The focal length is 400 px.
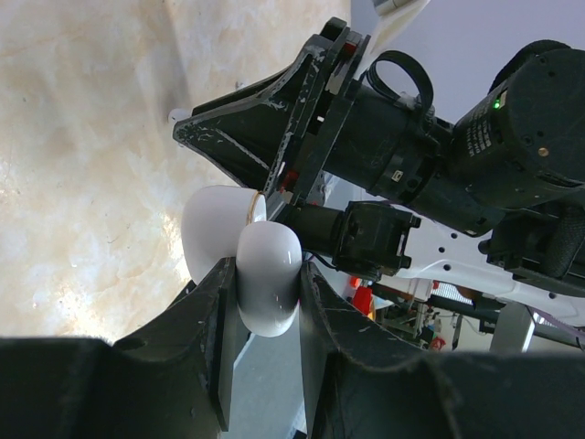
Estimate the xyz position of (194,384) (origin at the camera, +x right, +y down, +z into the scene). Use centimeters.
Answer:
(-1.6, 2.7, 6.4)

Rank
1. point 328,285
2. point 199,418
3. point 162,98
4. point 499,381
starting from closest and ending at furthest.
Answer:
point 499,381
point 199,418
point 328,285
point 162,98

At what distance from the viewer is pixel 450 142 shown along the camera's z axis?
0.22 metres

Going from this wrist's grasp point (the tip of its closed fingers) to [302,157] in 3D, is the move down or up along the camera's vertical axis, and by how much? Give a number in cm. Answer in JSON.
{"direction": "up", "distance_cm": 5.5}

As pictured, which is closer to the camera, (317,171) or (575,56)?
(575,56)

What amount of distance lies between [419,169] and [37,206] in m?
0.21

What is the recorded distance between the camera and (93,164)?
0.23 metres

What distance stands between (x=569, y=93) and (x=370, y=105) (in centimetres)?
9.1

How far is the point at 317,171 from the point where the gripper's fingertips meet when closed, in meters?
0.10

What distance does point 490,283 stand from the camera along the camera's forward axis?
42.4cm

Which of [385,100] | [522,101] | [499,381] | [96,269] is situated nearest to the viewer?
[499,381]

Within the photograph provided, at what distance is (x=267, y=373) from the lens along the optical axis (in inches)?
22.40

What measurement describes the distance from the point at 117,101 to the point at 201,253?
0.487 feet

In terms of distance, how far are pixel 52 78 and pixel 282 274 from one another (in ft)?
0.55

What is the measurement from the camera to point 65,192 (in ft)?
0.72

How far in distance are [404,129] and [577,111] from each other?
0.08m

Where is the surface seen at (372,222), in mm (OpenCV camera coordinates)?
(89, 4, 454)

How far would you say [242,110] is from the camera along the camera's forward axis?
235 millimetres

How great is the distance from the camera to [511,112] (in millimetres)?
163

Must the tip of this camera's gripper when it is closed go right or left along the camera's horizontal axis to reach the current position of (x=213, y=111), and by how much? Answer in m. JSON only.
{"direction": "left", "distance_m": 0.040}

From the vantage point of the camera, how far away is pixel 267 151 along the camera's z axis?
246 mm

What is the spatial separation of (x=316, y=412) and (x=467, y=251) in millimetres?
390

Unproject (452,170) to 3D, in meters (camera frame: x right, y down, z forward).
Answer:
(0.085, -0.026, 0.215)

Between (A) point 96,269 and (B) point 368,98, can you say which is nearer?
(B) point 368,98

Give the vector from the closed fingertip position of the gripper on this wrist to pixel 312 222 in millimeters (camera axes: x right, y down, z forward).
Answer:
(33, -15, 342)

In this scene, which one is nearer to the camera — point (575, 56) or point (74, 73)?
point (575, 56)

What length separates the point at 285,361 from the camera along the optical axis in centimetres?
63.6
